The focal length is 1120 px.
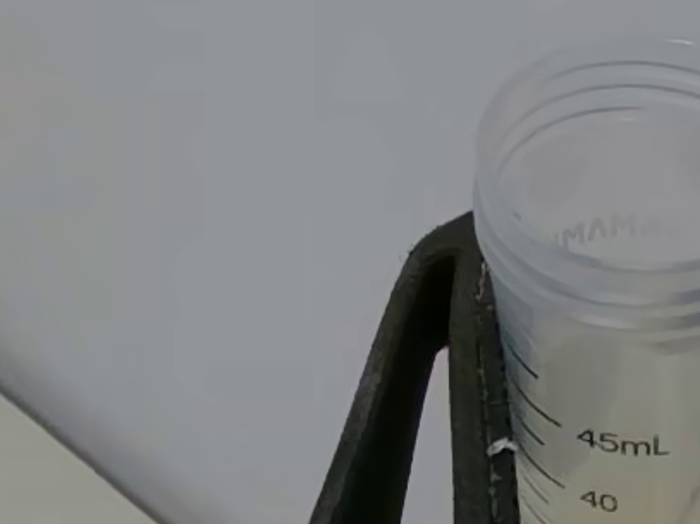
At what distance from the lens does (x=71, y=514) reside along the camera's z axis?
470 mm

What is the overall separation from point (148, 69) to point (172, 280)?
0.082m

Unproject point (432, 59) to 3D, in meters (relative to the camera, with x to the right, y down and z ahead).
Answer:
(0.028, -0.066, 0.366)

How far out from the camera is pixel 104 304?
1.565 feet

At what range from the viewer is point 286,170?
16.15 inches

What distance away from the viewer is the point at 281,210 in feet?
1.368

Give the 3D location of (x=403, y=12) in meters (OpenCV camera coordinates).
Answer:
(0.018, -0.080, 0.367)

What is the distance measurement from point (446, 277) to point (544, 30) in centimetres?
26.7

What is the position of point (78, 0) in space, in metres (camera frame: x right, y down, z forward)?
(-0.096, -0.095, 0.432)

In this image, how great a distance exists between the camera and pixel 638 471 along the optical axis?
8.3 centimetres

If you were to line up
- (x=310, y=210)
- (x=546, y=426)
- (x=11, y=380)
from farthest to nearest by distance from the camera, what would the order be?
1. (x=11, y=380)
2. (x=310, y=210)
3. (x=546, y=426)

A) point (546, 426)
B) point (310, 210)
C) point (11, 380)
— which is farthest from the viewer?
point (11, 380)

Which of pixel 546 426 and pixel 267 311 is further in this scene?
pixel 267 311

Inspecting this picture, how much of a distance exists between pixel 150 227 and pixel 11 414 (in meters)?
0.112

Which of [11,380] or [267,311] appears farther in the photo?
[11,380]

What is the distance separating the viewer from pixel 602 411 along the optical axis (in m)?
0.081

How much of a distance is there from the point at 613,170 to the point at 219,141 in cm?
33.9

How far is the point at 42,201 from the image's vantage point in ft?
1.560

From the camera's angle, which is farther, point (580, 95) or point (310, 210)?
point (310, 210)

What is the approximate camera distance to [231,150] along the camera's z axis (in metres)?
0.420

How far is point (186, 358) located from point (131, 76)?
0.112 metres

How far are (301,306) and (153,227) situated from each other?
6.8 centimetres

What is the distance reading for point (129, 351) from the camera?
478mm
